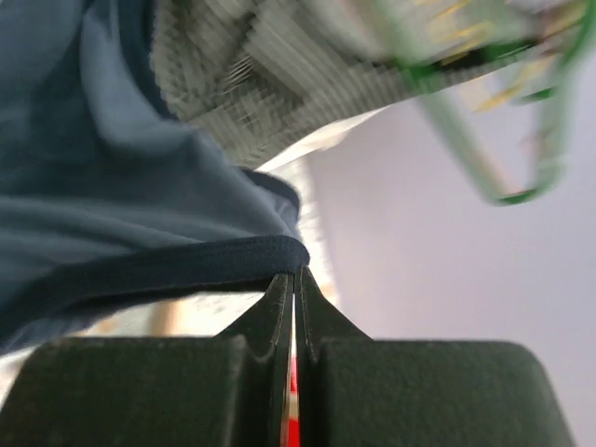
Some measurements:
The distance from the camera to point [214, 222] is 7.3 inches.
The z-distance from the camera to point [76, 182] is 7.9 inches.
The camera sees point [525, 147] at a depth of 19.9 inches.
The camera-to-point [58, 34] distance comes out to 8.1 inches.
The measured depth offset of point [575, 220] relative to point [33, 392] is 17.8 inches.
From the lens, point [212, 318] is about 20.5 inches away.
